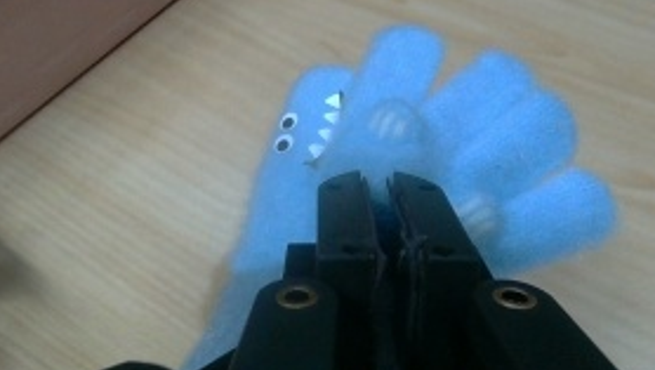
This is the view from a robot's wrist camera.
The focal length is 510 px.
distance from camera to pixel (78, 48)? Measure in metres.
Close to 0.282 metres.

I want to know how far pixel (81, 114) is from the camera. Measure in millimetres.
279 millimetres, roughly.

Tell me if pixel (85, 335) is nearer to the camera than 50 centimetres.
Yes

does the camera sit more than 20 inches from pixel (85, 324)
No

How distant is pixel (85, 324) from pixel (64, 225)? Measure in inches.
They're about 2.1 inches apart.

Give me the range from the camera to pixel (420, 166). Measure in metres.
About 0.100 metres.

